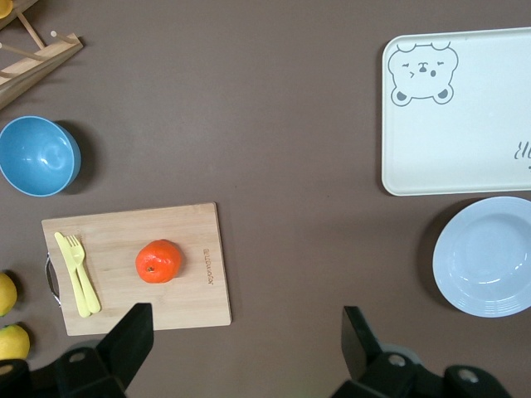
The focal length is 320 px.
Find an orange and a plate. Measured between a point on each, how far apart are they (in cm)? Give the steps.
Orange: pixel (159, 260), depth ~ 54.0 cm
Plate: pixel (482, 254), depth ~ 58.0 cm
Difference across the image ~ 57.2 cm
Depth difference = 58.0 - 54.0 = 4.0 cm
Distance = sqrt(difference across the image**2 + depth difference**2) = sqrt(57.2**2 + 4.0**2) = 57.3 cm
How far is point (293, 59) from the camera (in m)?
0.54
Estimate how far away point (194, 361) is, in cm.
64.3
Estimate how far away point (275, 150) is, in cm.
56.9
